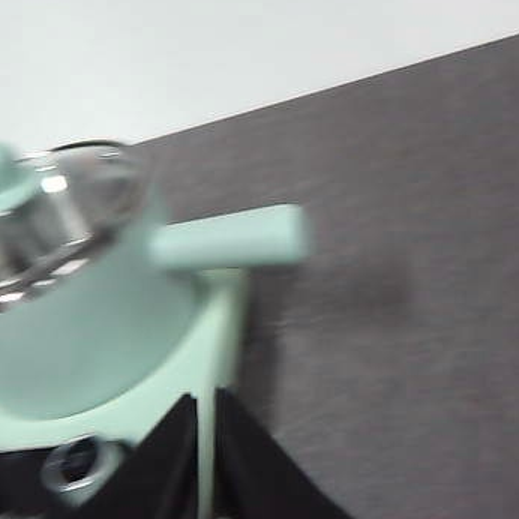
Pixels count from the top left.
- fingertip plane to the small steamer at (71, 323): 0.209 m
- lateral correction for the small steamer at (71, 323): left
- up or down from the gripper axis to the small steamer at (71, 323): down
